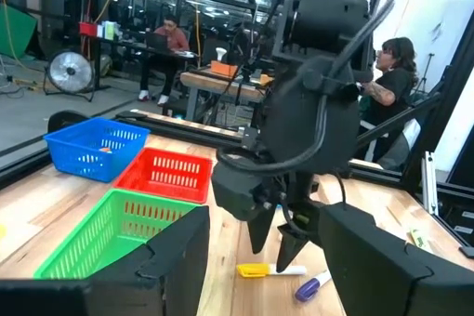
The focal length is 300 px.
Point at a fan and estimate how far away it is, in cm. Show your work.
Position in the image: (69, 69)
Opposite edges: (45, 70), (93, 77)
Size in pixels = √((93 − 45)² + (77 − 70)²) = 49 px
Actual size ≈ 53.7 cm
Distance from the camera = focal length × actual size ÷ size in pixels = 300 × 53.7 ÷ 49 = 328.8 cm
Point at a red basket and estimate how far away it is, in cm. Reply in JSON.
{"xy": [164, 174], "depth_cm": 50.7}
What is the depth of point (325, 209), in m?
0.102
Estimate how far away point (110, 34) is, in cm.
346.2
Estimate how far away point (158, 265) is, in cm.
6.4
